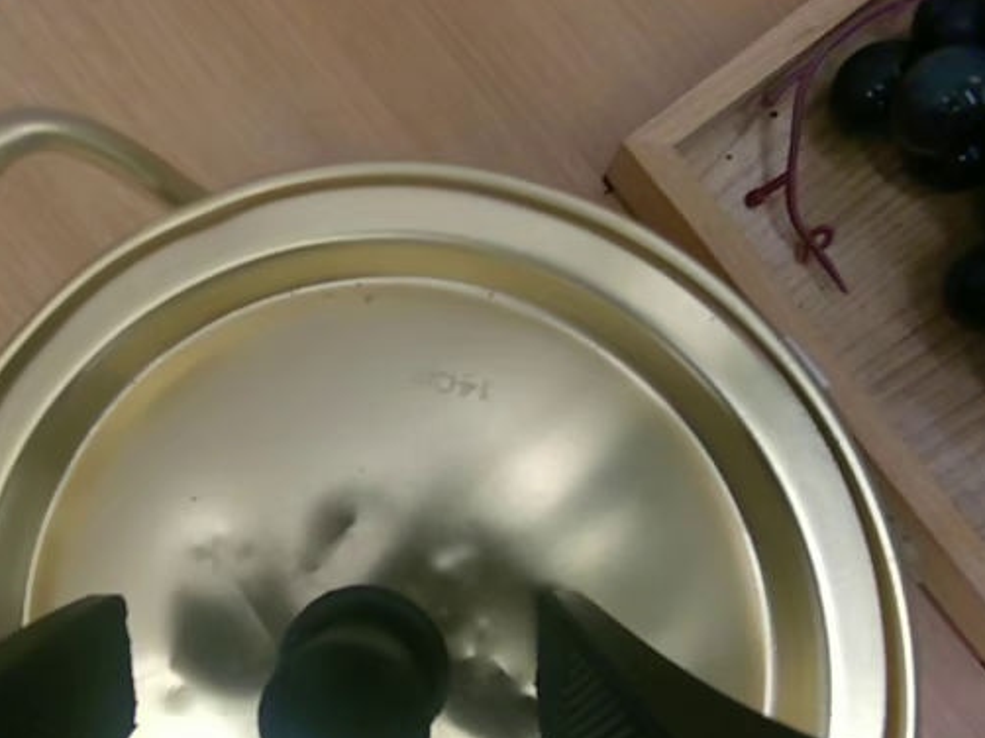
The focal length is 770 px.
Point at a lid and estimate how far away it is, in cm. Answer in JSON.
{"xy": [442, 385], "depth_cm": 13.3}
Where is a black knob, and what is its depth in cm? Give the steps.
Location: (354, 693)
Edges: (275, 669), (431, 723)
Size in the image = √((431 − 275)² + (723 − 669)²) = 165 px
True size ≈ 2.3 cm
Depth = focal length × true size / size in the image = 770 × 2.3 / 165 = 10.7 cm
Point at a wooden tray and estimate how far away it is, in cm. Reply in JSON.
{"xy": [921, 393], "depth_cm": 18.3}
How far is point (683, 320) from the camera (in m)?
0.125
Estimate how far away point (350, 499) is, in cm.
13.2
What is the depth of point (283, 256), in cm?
13.3
